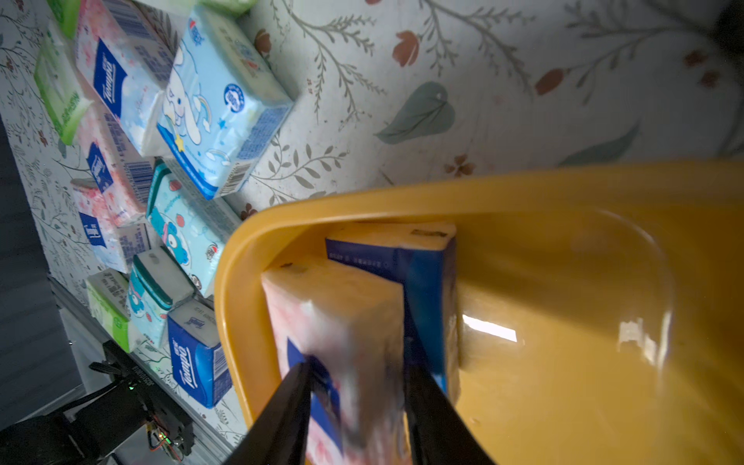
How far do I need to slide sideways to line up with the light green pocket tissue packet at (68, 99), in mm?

Left: 221 mm.

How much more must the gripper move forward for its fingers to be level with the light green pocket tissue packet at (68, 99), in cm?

About 15.0 cm.

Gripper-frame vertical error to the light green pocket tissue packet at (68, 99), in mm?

Up: 81 mm.

